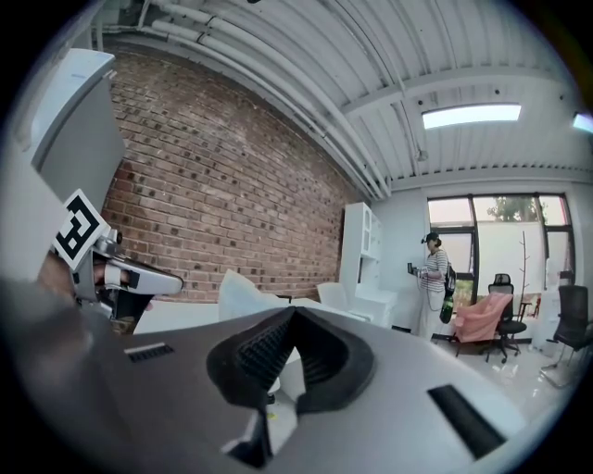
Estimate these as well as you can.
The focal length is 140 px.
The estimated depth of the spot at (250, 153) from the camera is 93.1 centimetres.
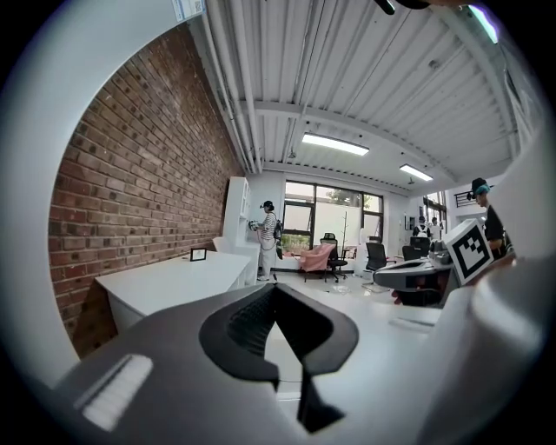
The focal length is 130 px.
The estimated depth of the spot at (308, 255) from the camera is 279.8 centimetres.
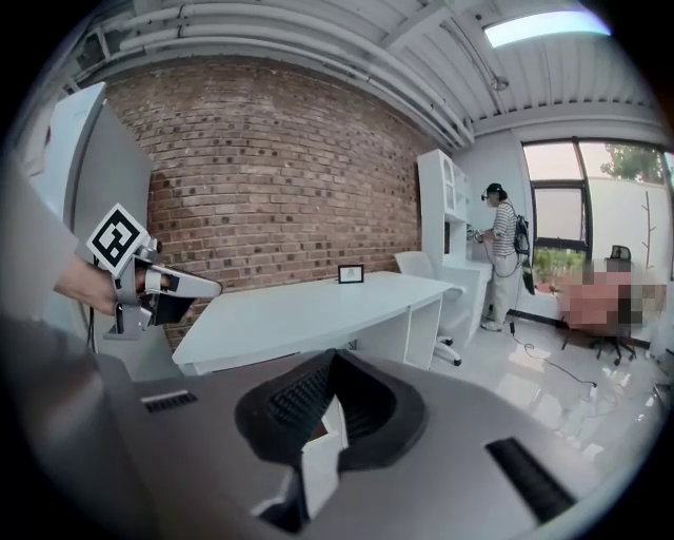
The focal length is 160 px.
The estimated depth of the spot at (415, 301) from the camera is 61.4 centimetres.
